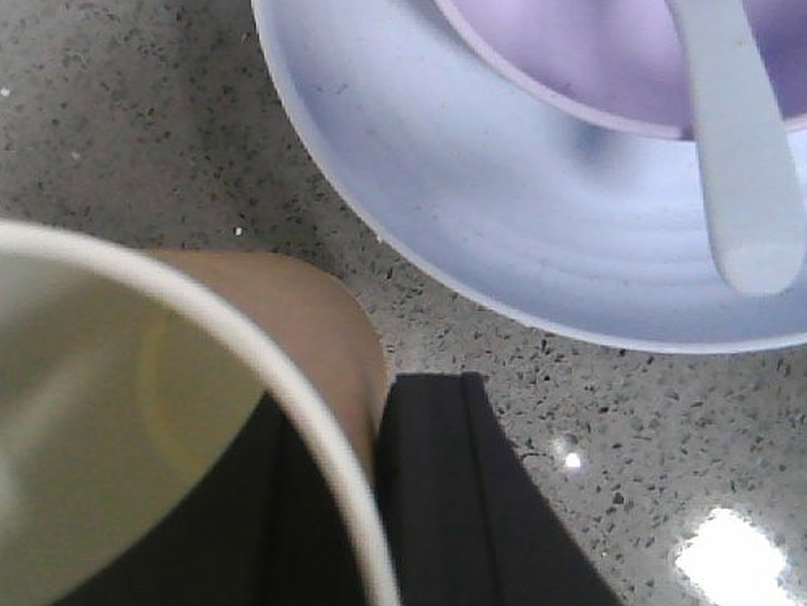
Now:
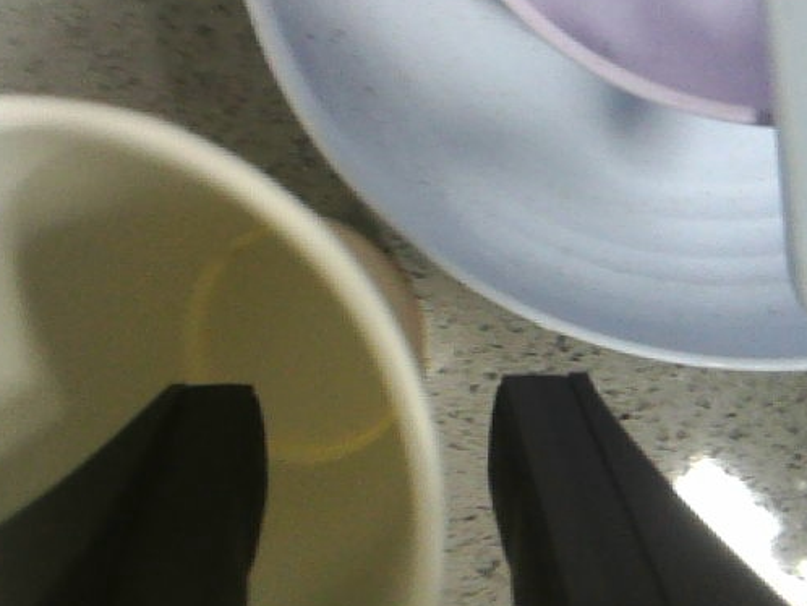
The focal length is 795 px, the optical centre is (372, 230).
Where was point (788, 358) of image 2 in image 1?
[733, 341]
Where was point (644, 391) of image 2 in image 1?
[620, 385]
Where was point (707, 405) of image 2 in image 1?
[676, 396]
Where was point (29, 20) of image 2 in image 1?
[78, 86]
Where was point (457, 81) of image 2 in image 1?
[446, 123]
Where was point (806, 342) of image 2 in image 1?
[749, 328]
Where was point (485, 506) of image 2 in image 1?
hidden
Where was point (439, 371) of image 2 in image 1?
hidden
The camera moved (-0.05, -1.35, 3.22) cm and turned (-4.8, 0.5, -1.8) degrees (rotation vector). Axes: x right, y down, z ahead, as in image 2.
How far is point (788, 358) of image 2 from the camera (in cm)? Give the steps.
Same point in image 1: (733, 341)
Lens distortion: small
Without the rotation = (733, 341) rotated by (4.8, -0.5, 1.8) degrees = (719, 284)
Parallax in y = 284 - 358 = -74 px
Pixels from centre = 284 - 230 = 54 px
Depth = (focal length × move down - pixels from centre × move ahead) / parallax = (795 × (-1.35) - 54 × 3.22) / (-74) = (-1073.25 - 173.88) / (-74) = -1247.13 / (-74) = 16.9 cm
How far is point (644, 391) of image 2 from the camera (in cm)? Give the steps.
Same point in image 1: (620, 385)
Lens distortion: small
Without the rotation = (620, 385) rotated by (4.8, -0.5, 1.8) degrees = (605, 324)
Parallax in y = 324 - 391 = -67 px
Pixels from centre = 324 - 230 = 94 px
Depth = (focal length × move down - pixels from centre × move ahead) / parallax = (795 × (-1.35) - 94 × 3.22) / (-67) = (-1073.25 - 302.68) / (-67) = -1375.93 / (-67) = 20.5 cm
